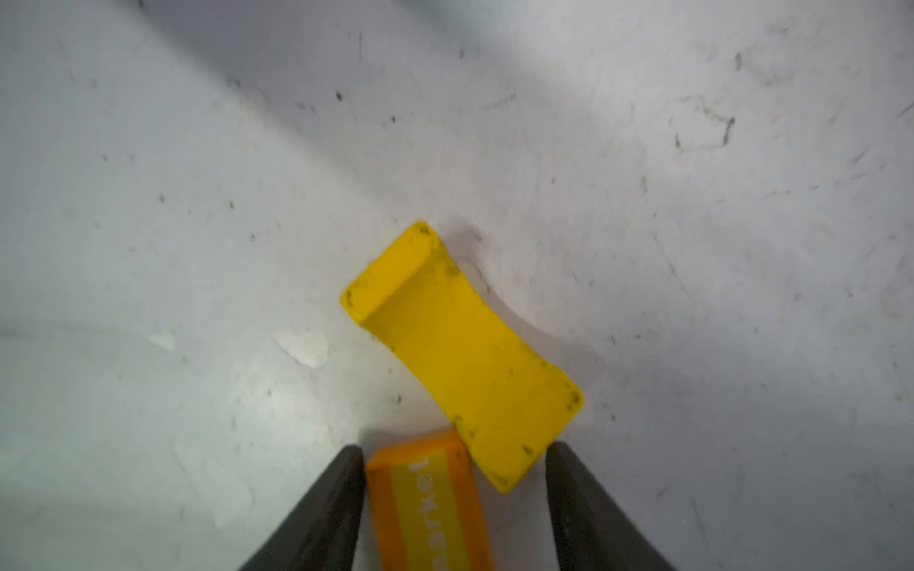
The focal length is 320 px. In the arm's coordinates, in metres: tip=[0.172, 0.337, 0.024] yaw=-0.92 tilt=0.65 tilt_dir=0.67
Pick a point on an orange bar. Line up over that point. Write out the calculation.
Orange bar: pixel (426, 512)
Where the gripper would land: (448, 459)
Offset right in the image ≈ -0.006 m
Offset up in the image ≈ -0.009 m
Image right, in the arm's axes = (cos(yaw), sin(yaw)) = (cos(-0.92), sin(-0.92)) = (0.606, -0.796)
Image up, in the arm's axes = (-sin(yaw), cos(yaw)) = (0.796, 0.606)
Move = offset right × image right + offset up × image up = -0.006 × (0.606, -0.796) + (-0.009) × (0.796, 0.606) = (-0.011, -0.001) m
Goal = tip + move = (0.172, 0.337) + (-0.011, -0.001) = (0.161, 0.336) m
Distance to move = √((-0.011)² + (-0.001)²) = 0.011 m
Lined up already (within 0.02 m)? 0.011 < 0.02, so yes
